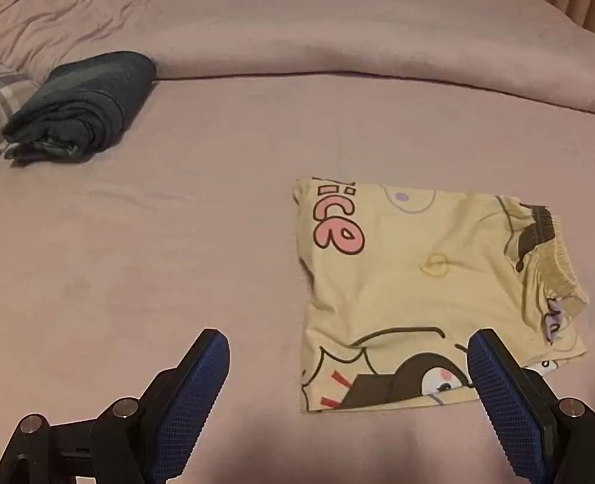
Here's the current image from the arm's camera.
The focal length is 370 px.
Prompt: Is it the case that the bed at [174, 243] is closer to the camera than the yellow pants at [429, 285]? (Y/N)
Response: N.

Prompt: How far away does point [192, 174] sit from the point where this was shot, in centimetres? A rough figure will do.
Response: Roughly 41 centimetres from the viewpoint.

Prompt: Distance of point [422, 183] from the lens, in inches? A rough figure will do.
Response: Around 15 inches.

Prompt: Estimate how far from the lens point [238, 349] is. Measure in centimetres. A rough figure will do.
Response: It's 26 centimetres away.

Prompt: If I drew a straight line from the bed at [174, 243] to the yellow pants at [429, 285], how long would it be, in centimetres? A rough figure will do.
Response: My estimate is 24 centimetres.

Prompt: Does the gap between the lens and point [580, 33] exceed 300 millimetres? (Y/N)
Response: Y.

